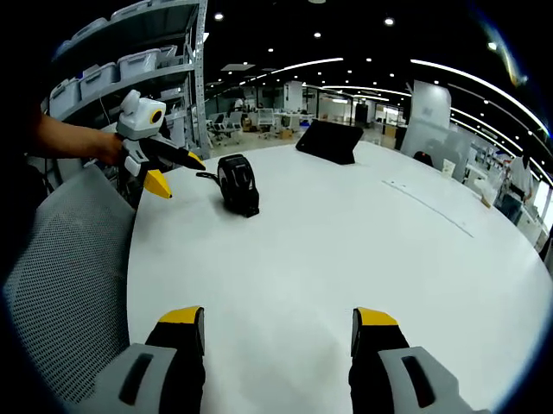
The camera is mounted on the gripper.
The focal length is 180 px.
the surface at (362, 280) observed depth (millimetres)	181
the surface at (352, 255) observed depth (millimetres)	213
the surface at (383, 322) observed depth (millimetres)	75
